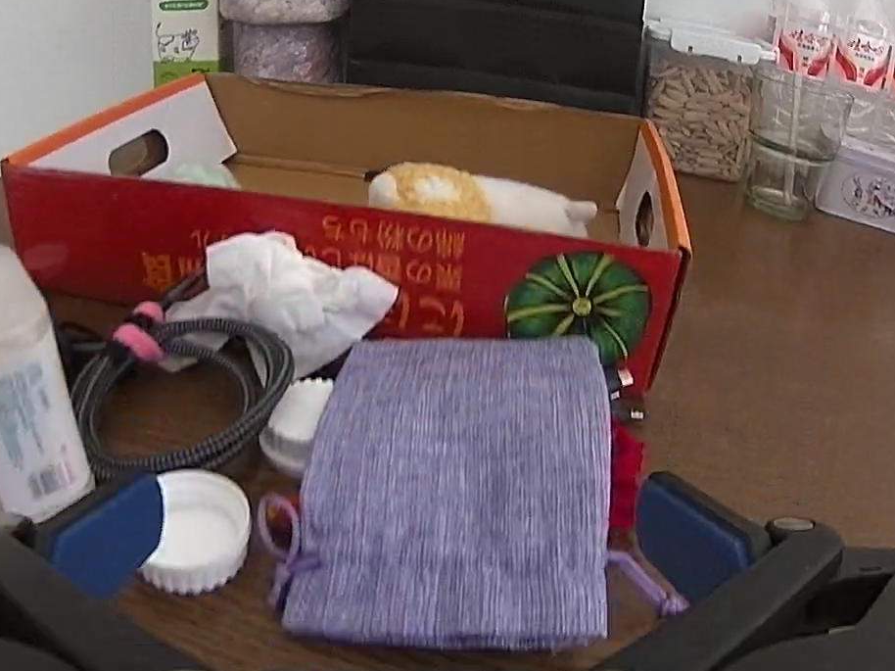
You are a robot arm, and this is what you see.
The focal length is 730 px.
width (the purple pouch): 9.3 centimetres
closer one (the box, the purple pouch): The purple pouch
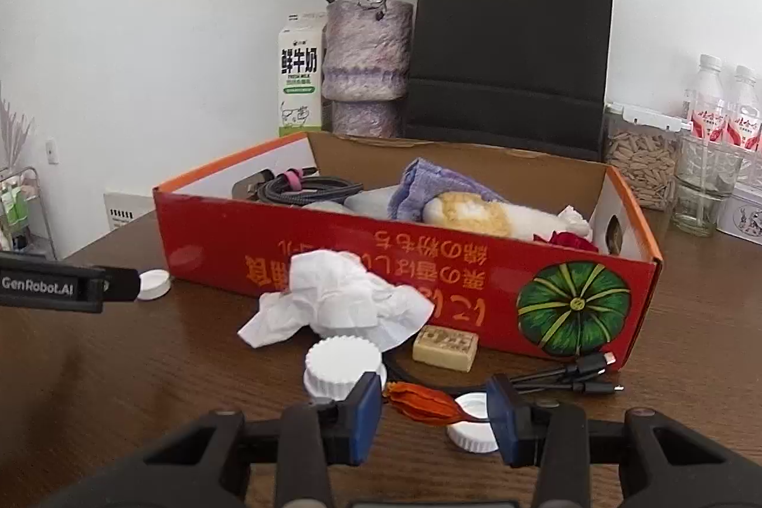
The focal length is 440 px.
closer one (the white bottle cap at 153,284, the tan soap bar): The tan soap bar
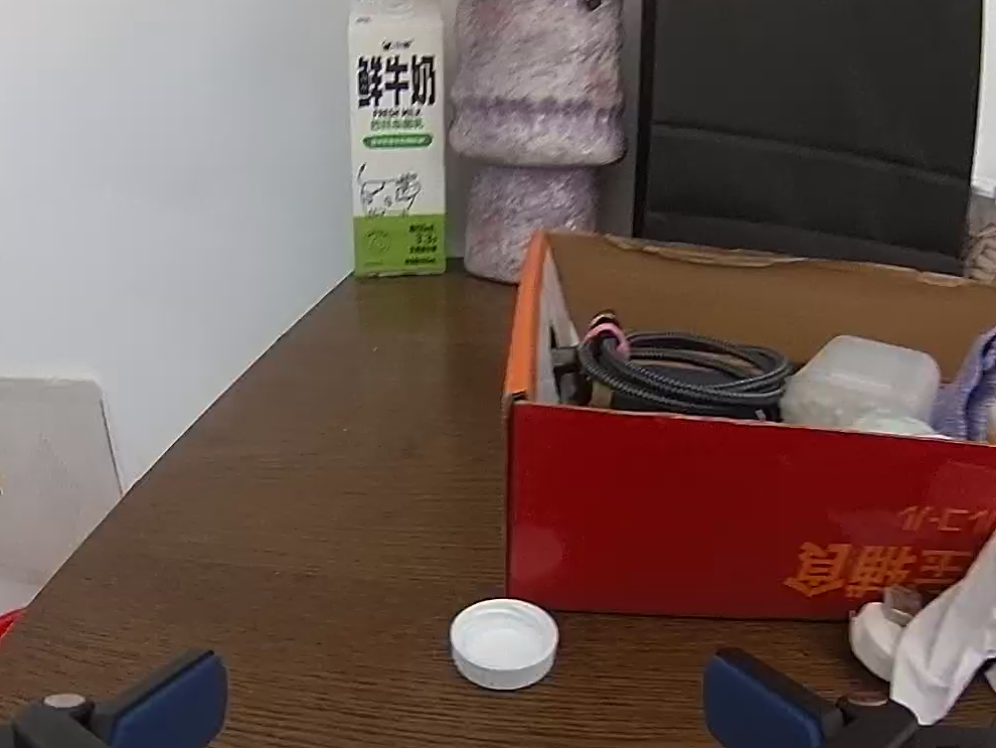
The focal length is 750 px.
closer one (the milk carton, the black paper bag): The black paper bag
